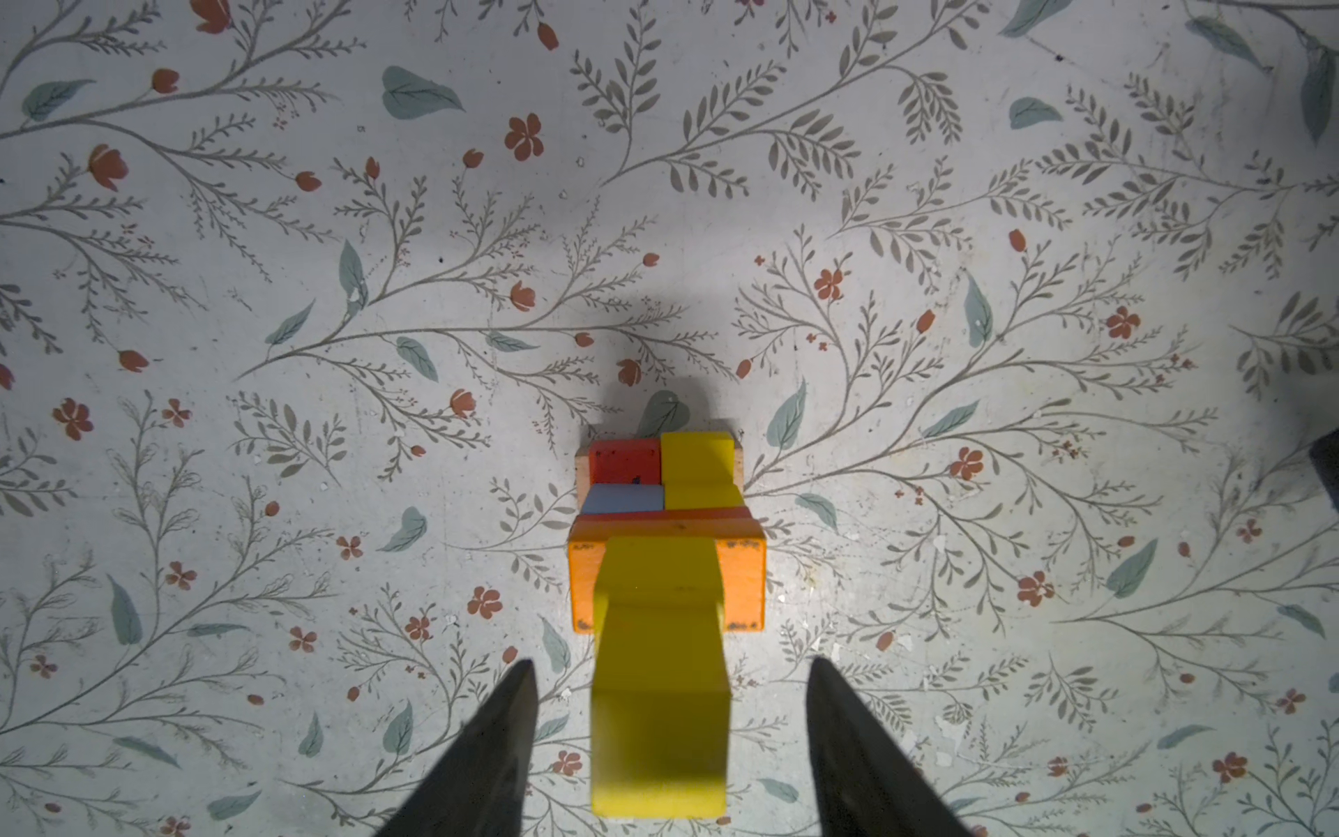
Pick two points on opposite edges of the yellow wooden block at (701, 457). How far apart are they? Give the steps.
True size ≈ 3.0 cm
Opposite edges: (661, 459), (734, 457)
Size in pixels = √((734 - 661)² + (459 - 457)²) = 73 px
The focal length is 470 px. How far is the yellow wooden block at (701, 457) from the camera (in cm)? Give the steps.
Distance from the camera = focal length × true size / size in pixels = 470 × 3.0 / 73 = 19.3 cm
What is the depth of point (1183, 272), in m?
0.213
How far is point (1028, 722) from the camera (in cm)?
25.5
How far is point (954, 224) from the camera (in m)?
0.207
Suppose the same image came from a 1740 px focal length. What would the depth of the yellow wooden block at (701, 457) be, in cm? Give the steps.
Distance from the camera = focal length × true size / size in pixels = 1740 × 3.0 / 73 = 71.5 cm
